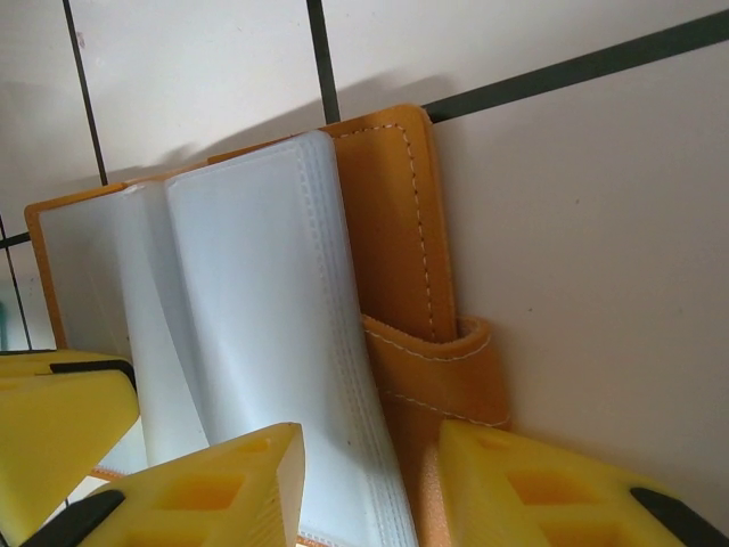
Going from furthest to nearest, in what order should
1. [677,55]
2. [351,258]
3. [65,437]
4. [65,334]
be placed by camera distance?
[65,334] > [65,437] > [351,258] > [677,55]

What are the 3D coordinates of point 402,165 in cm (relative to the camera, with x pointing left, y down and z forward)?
(-0.7, -2.1, 8.2)

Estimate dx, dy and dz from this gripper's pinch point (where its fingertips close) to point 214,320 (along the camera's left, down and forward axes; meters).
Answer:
(0.039, -0.024, 0.017)

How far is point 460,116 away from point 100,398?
4.47 inches

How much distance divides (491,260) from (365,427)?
4.1 cm

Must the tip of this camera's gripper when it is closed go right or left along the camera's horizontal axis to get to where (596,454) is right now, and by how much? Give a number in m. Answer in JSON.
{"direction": "right", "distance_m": 0.039}

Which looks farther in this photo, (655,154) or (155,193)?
(155,193)

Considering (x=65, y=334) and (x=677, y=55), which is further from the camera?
(x=65, y=334)

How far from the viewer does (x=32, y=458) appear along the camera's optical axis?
0.101 m

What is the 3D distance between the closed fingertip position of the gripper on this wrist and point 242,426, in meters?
0.039

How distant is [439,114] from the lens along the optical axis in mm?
84

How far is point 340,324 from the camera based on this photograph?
87mm

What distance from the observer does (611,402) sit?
3.01 inches

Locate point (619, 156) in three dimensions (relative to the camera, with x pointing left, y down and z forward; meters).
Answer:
(-0.040, -0.019, 0.070)

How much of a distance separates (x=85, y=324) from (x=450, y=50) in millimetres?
143

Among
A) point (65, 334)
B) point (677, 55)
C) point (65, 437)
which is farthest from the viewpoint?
point (65, 334)

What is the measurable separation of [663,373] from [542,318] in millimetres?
20

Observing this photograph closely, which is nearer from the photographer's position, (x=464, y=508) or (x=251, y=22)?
(x=464, y=508)

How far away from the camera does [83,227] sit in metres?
0.141

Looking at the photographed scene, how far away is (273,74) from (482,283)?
6.8 cm

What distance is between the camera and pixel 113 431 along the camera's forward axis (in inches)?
4.76

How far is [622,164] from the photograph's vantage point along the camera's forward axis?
0.070 m

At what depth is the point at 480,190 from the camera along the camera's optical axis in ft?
0.271

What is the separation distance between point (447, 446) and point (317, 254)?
0.144 ft

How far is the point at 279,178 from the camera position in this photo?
0.088 metres

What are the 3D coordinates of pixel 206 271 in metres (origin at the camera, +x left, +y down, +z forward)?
(0.038, -0.002, 0.108)

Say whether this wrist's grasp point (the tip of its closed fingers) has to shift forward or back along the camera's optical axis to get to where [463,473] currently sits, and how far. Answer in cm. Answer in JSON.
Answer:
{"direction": "back", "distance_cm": 1.8}
